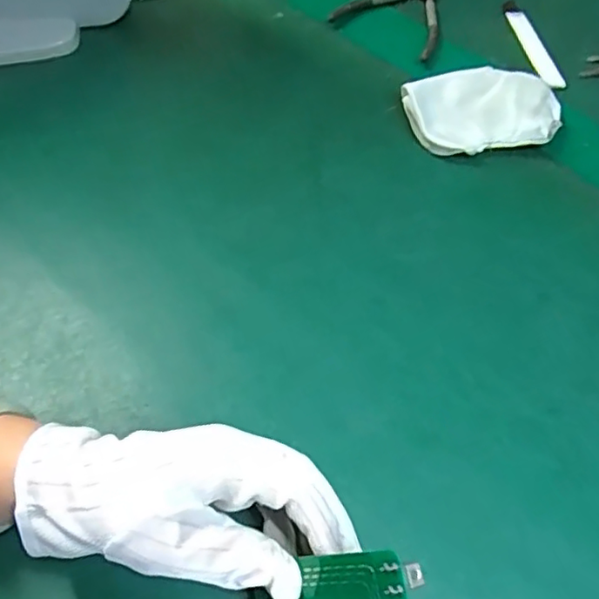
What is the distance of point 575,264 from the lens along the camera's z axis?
0.43 m

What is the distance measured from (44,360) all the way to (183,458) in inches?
6.36

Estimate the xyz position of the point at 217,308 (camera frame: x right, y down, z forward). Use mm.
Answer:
(-57, 6, 402)

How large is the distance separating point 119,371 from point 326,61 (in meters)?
0.35

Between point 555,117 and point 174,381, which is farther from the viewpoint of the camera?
point 555,117

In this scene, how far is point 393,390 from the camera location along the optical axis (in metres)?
0.38

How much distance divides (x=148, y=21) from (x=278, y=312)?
34.7cm

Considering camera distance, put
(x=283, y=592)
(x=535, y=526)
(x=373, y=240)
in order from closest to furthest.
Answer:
(x=283, y=592) → (x=535, y=526) → (x=373, y=240)

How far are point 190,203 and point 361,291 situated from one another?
0.493 feet

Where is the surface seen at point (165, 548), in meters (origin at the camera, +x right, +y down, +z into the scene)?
(-0.058, 0.108, 0.251)

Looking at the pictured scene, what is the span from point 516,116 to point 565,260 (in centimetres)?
14.4

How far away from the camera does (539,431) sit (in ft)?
1.23

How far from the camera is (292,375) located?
385 mm

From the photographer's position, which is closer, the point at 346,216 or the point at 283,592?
the point at 283,592

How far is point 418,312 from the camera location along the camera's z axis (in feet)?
1.33

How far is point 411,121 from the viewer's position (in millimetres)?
493

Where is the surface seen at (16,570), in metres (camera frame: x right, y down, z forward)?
(-0.152, 0.146, 0.309)

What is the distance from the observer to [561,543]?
0.34 metres

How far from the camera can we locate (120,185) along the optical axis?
17.94 inches

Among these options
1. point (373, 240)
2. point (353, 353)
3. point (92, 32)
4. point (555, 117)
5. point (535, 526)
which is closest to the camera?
point (535, 526)

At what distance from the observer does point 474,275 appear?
424 millimetres

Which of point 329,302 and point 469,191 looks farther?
point 469,191

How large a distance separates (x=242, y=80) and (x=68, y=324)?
0.899 ft
